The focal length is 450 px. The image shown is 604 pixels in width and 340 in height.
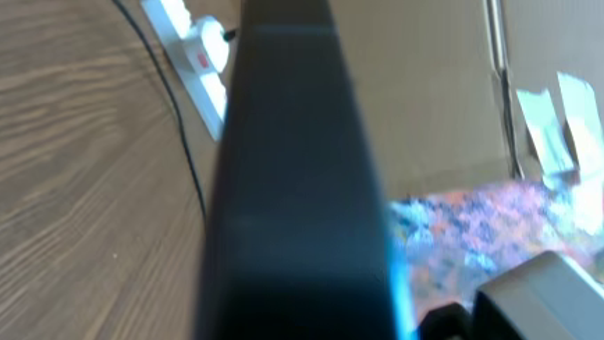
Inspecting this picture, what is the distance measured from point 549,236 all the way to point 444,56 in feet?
1.430

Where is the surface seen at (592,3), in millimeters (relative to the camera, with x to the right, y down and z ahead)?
(479, -277, 809)

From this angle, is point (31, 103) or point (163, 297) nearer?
point (31, 103)

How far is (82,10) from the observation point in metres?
0.347

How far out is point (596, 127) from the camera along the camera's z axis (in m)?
0.882

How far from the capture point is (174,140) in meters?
0.466

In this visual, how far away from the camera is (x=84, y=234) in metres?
0.293

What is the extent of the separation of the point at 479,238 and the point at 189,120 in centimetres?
71.4

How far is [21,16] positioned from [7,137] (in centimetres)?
8.9

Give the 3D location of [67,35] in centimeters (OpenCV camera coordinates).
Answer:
(-17.6, -10.1, 32.2)

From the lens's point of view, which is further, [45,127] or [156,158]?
[156,158]

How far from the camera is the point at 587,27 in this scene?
822 millimetres

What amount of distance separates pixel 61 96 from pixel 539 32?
31.48 inches

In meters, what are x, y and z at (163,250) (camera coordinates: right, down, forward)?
(-0.125, 0.072, 0.395)

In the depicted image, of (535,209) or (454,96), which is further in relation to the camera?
(535,209)

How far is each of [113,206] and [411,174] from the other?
700mm

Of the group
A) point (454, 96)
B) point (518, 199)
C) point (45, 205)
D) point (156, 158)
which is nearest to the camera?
point (45, 205)

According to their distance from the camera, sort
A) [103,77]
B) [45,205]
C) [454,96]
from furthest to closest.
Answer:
[454,96] > [103,77] > [45,205]

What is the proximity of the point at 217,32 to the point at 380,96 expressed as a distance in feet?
1.448

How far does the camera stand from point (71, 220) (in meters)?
0.285

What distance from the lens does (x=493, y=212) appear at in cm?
96.2

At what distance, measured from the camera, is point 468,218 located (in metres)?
0.971

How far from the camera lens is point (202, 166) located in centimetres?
52.3
